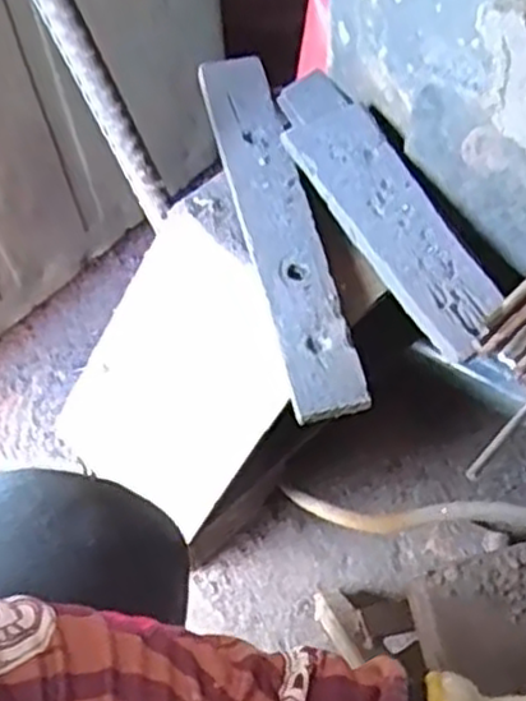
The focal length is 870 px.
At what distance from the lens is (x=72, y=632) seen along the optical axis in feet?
1.05

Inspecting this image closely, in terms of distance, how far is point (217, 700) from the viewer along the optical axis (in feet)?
1.03

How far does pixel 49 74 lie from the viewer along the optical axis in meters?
0.68

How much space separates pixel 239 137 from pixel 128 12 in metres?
0.16

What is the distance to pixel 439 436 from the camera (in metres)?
0.80

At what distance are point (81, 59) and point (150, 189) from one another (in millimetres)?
104

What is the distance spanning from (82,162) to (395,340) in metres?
0.30

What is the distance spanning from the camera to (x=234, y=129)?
654mm

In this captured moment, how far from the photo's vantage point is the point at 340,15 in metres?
0.61

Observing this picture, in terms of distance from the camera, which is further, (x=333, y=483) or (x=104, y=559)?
(x=333, y=483)

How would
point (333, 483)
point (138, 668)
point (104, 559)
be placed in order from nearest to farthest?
point (138, 668) < point (104, 559) < point (333, 483)

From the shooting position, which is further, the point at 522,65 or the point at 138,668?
the point at 522,65

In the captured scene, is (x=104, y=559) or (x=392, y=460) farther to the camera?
(x=392, y=460)

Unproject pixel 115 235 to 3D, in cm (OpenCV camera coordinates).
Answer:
(-13.7, -10.8, 86.3)

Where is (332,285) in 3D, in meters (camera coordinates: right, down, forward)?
(0.048, -0.043, 0.590)

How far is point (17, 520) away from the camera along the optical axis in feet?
1.36

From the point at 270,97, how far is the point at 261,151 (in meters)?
0.05

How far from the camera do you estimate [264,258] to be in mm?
602

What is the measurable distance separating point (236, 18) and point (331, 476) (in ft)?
1.96

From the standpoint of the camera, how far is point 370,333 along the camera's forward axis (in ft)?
2.44

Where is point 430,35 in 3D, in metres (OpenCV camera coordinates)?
(0.106, -0.196, 0.548)

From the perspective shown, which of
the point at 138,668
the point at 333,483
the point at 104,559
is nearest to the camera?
the point at 138,668

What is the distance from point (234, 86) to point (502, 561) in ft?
1.32
